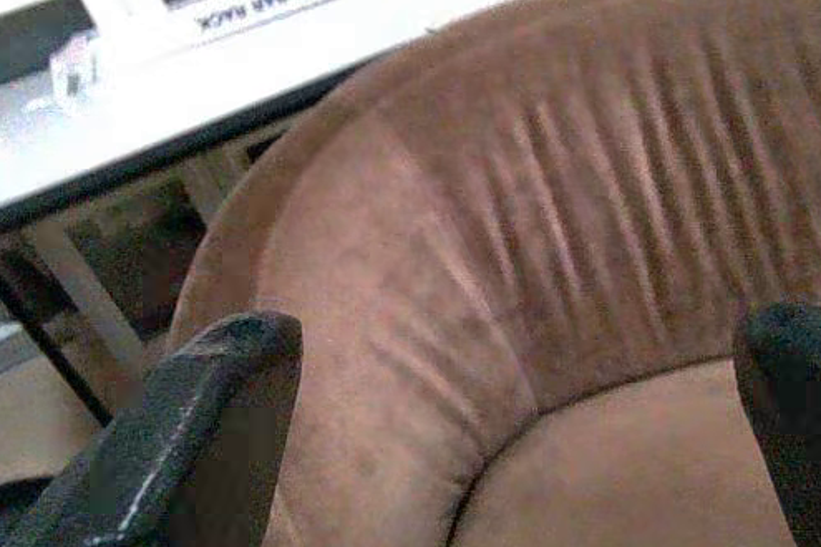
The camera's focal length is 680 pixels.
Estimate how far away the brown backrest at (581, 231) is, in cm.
67.2
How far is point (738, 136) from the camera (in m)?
0.619
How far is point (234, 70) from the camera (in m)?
0.782
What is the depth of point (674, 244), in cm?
63.9
